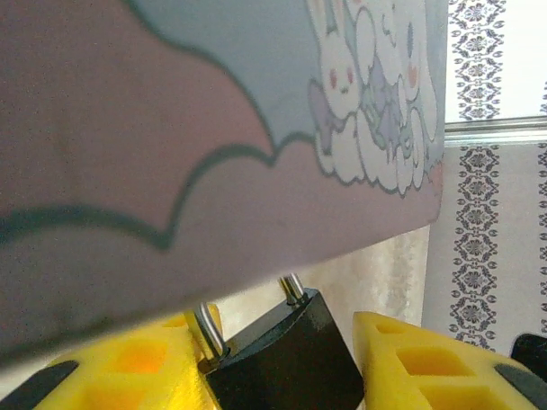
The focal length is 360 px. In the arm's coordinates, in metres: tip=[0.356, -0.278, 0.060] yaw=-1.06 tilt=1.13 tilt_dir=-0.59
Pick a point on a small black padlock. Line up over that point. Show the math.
Small black padlock: at (279, 365)
Where the gripper would land: (161, 299)
Gap right in the picture ≈ -0.019 m, after correcting for the viewing angle (in raw pixels, the point is right of the landing spot)
Gap up in the picture ≈ 0.000 m
Picture right, in the arm's axes = (cos(yaw), sin(yaw)) = (cos(-1.06), sin(-1.06)) = (0.489, -0.872)
Picture up, in the arm's axes = (-sin(yaw), cos(yaw)) = (0.872, 0.489)
Move = gap right × picture right + gap up × picture up = -0.019 × (0.489, -0.872) + 0.000 × (0.872, 0.489) = (-0.009, 0.017) m
New position = tip + move = (0.356, -0.278) + (-0.009, 0.017) = (0.347, -0.261) m
Distance to move = √((-0.009)² + 0.017²) = 0.019 m
Lined up before the move (within 0.02 m)? 0.019 < 0.02, so yes
